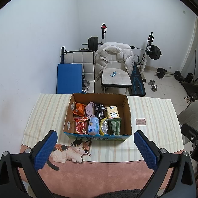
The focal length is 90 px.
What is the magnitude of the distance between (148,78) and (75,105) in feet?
6.627

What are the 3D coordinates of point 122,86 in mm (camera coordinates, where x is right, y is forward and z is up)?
(327, 1248, 175)

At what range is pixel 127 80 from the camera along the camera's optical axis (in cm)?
127.7

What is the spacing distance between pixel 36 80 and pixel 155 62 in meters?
2.676

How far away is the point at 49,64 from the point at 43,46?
21.5cm

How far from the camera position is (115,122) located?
1.635ft

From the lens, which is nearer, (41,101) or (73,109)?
(73,109)

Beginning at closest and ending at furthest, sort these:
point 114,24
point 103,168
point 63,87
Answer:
point 103,168 < point 63,87 < point 114,24

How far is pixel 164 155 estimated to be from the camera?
0.184 feet

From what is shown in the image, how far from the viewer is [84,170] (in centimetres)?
38.3

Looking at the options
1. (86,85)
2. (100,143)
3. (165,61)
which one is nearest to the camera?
(100,143)

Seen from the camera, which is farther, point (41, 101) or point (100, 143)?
point (41, 101)

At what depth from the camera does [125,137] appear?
439mm

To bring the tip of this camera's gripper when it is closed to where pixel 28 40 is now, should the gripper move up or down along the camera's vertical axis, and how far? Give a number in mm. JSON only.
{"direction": "up", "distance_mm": 470}

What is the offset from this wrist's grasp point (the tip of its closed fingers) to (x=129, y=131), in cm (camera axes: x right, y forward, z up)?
(16.3, 31.6, -12.6)

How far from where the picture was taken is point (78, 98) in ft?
1.953

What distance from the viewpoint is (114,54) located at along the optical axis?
1.291 meters

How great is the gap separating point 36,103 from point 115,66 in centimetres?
123.8

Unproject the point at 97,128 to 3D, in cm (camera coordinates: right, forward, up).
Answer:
(-1.0, 48.4, -15.5)

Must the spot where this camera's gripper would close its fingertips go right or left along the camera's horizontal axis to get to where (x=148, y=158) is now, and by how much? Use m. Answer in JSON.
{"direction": "right", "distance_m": 0.055}

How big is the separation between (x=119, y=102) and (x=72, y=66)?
71.9 cm

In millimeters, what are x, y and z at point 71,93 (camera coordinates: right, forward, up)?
(-312, 1029, 65)

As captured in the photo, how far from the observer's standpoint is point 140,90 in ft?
5.273

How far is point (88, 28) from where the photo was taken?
1.571 metres

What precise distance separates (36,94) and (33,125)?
10.52 inches

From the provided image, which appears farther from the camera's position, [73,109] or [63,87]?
[63,87]

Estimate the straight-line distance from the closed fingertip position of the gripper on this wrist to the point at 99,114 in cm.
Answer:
44.6
